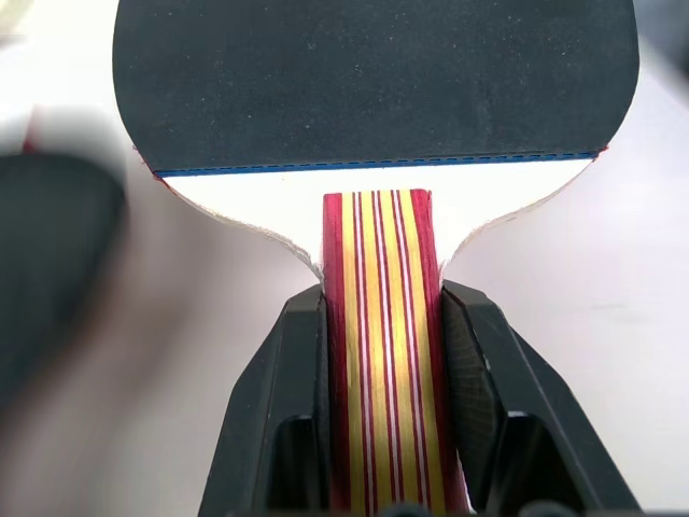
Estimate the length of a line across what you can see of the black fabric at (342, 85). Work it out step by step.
True size ≈ 13.9 cm
Opposite edges: (115, 85), (634, 85)
Size in the image = 634 - 115 = 519 px
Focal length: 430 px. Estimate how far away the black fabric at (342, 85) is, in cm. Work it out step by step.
Depth = focal length × true size / size in the image = 430 × 13.9 / 519 = 11.5 cm
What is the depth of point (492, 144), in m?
0.11
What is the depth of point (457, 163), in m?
0.11
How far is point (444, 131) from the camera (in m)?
0.11
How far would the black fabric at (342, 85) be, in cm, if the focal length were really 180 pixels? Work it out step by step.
Depth = focal length × true size / size in the image = 180 × 13.9 / 519 = 4.8 cm
